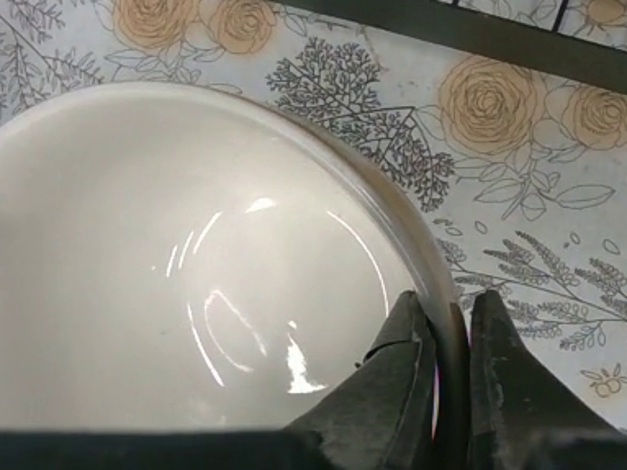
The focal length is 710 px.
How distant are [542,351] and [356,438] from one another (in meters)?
0.187

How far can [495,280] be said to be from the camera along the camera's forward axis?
25.3 cm

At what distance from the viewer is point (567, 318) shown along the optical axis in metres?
0.243

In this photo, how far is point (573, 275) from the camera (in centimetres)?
24.2

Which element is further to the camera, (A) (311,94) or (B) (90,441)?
(A) (311,94)

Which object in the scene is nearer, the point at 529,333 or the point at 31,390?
the point at 31,390

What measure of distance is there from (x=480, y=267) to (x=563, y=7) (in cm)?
9.9

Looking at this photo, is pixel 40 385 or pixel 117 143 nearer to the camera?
pixel 117 143

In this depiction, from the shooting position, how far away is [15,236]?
0.163 m

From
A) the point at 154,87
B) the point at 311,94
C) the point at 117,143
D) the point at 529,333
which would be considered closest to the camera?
the point at 154,87

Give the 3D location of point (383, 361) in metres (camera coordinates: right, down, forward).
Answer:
(0.011, 0.018, 0.104)

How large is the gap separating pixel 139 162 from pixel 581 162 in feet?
0.510

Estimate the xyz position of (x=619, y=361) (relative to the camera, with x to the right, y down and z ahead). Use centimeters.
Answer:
(10.8, 4.5, 23.6)

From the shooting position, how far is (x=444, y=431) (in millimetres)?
100

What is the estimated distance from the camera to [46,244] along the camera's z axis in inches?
6.62

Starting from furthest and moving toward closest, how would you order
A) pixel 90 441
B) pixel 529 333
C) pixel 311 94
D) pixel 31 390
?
pixel 311 94, pixel 529 333, pixel 31 390, pixel 90 441

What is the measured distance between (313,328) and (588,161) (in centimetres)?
12.7

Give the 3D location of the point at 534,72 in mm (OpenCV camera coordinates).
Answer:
(81, -60, 249)

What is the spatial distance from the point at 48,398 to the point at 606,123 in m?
0.191

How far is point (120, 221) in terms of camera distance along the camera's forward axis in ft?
0.563

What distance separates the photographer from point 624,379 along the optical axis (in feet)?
0.771

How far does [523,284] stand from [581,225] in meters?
0.030

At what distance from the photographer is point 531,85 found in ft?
0.817
